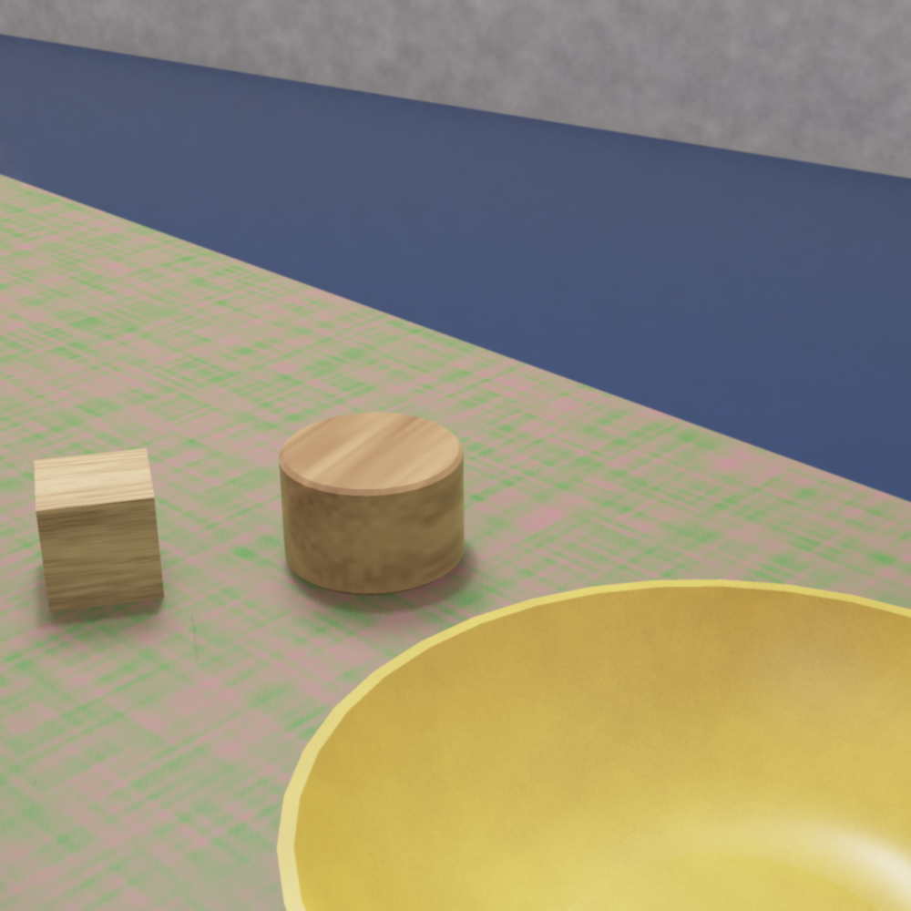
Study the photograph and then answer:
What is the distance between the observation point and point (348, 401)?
589 mm

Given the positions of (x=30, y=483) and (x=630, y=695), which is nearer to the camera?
(x=630, y=695)

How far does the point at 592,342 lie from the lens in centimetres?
286.7

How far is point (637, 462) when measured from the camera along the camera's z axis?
54.4cm

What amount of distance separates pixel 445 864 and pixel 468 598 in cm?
12.9

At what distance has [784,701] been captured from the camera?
0.385m

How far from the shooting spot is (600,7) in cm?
392.5

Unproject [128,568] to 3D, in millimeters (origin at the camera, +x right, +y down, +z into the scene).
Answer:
(-89, 31, 466)

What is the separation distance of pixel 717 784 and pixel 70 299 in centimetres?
39.1

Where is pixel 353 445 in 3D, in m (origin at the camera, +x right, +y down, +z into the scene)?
(-0.029, -0.003, 0.482)

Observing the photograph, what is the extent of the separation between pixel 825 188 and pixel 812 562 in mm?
3257

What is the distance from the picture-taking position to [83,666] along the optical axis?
1.450ft

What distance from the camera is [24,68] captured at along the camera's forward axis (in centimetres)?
464.9

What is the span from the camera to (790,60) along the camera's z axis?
146.47 inches

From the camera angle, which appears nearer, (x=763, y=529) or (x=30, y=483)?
(x=763, y=529)

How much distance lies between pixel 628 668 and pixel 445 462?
0.343 feet

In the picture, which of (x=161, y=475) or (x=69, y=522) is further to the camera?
(x=161, y=475)

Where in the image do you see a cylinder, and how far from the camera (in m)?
(373,503), 0.458 m
